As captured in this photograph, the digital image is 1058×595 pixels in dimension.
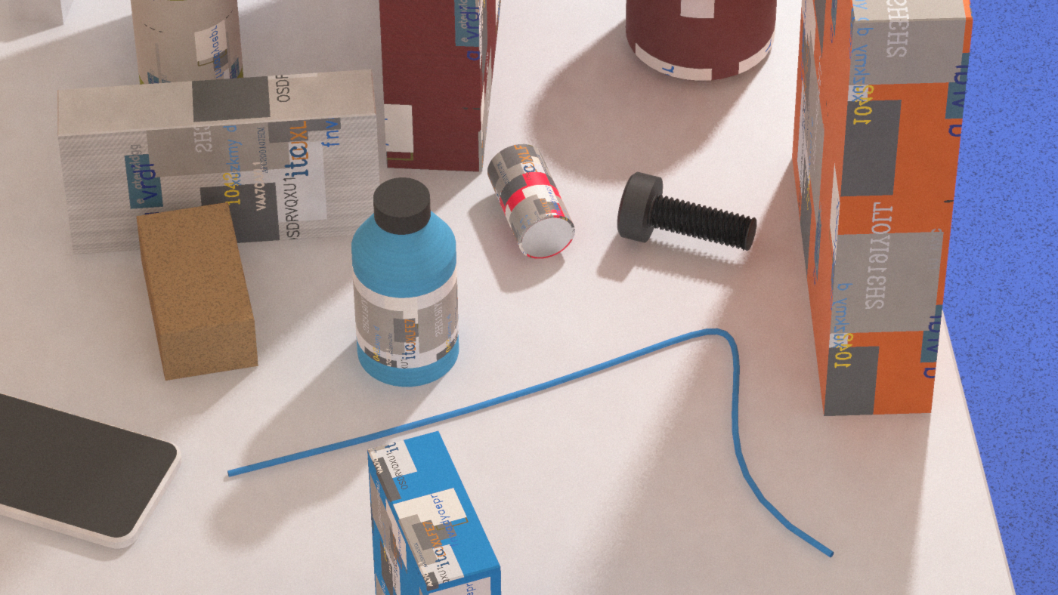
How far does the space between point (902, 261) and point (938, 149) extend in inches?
3.16

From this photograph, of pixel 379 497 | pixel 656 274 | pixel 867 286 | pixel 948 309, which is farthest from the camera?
pixel 948 309

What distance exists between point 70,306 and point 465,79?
25.4 cm

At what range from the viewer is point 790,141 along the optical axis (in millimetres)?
2153

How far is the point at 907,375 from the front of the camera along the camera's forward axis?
1.982m

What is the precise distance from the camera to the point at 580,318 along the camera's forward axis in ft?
6.744

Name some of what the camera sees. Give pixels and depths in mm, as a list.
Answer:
- bolt (677,216): 2076 mm

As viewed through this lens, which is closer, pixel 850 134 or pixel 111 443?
pixel 850 134

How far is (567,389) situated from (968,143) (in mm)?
1072

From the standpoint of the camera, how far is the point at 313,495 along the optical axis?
196.7 centimetres

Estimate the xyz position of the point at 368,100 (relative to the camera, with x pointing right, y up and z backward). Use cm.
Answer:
(-8.8, 10.8, -204.2)

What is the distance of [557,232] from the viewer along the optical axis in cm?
207.6

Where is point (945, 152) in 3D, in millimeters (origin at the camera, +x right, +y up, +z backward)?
(209, 73, -1863)

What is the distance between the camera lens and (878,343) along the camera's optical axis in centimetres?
196.3

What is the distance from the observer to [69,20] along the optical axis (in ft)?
7.314

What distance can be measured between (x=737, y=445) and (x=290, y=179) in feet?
0.966

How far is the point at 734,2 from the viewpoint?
214.1 cm

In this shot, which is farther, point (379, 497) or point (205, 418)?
point (205, 418)
